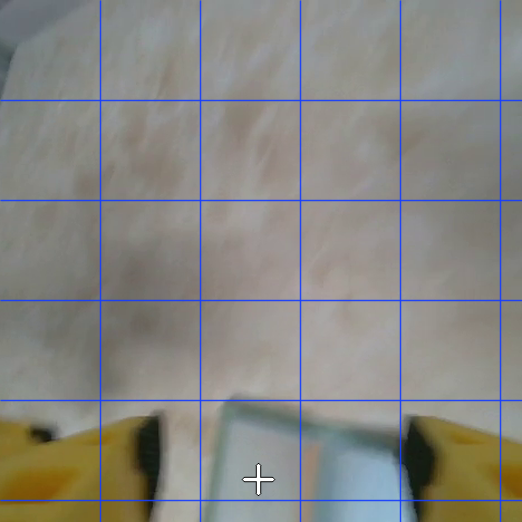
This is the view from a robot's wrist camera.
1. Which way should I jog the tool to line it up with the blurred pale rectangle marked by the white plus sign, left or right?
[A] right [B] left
[B] left
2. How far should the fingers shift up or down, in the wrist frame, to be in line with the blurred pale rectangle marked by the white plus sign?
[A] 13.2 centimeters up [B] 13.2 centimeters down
[B] 13.2 centimeters down
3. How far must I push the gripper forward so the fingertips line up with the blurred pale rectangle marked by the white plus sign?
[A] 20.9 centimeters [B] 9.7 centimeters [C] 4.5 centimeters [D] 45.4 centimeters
[B] 9.7 centimeters
